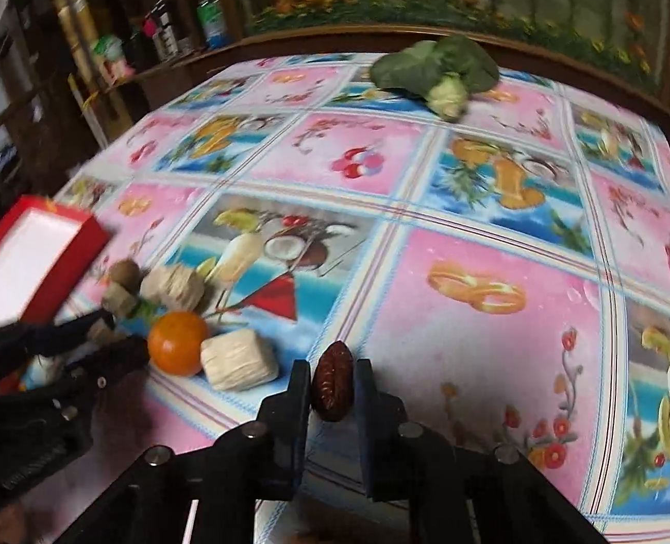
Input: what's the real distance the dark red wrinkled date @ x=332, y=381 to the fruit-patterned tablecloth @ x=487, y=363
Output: 7.1 centimetres.
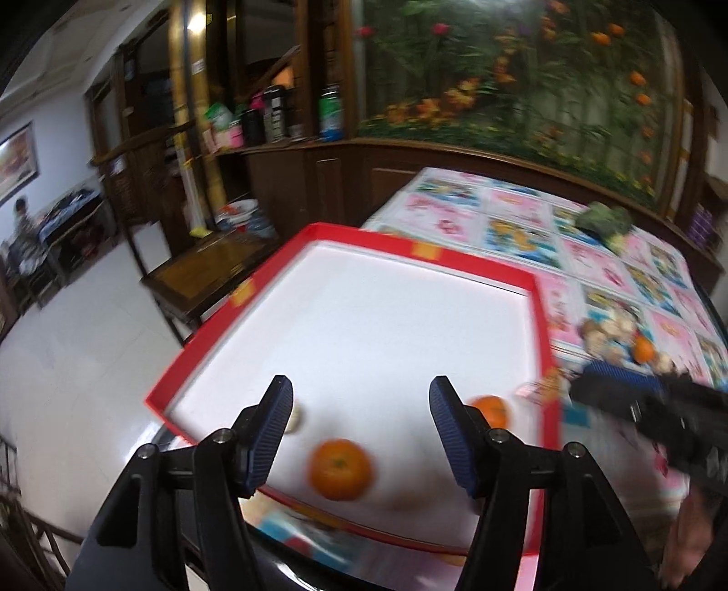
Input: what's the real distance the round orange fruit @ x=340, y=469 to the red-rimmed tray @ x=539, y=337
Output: 19.6 centimetres.
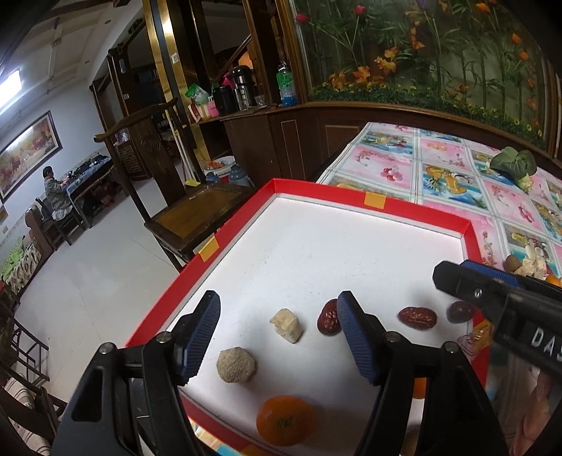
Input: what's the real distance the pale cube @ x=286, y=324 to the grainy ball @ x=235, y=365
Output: 4.4 centimetres.
